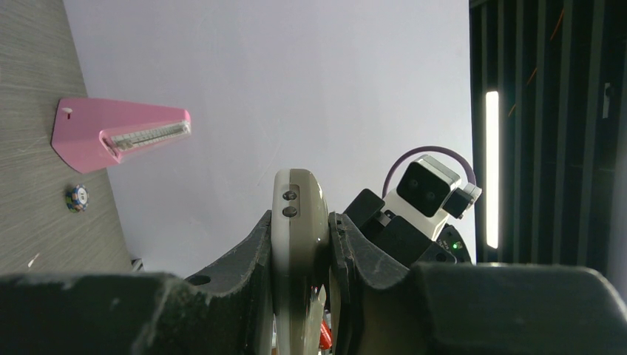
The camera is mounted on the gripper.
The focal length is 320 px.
Find the depth of the spot at <55, 120>.
(A) 2372 mm (B) 507 mm (C) 848 mm (D) 1418 mm
B

If I'm looking through this camera, how far away is the spot at <625, 156>?
(A) 2445 mm (B) 1722 mm
B

Estimate how far from the lens the spot at <86, 61> is.
(A) 174 mm (B) 653 mm (C) 337 mm
B

Ranking the spot at <544, 209> and the spot at <415, 161> by distance from the camera, which comes out farther?
(A) the spot at <415, 161> (B) the spot at <544, 209>
B

Who's farther from the camera here, the spot at <515, 87> or the spot at <187, 76>?
(A) the spot at <187, 76> (B) the spot at <515, 87>
B

Distance of the spot at <86, 61> relative to the spot at <415, 161>?
(A) 711 mm (B) 164 mm (C) 342 mm
A

how far away is the spot at <625, 156> from the spot at <515, 87>
(A) 2531 mm (B) 747 mm (C) 1122 mm (D) 1685 mm
B

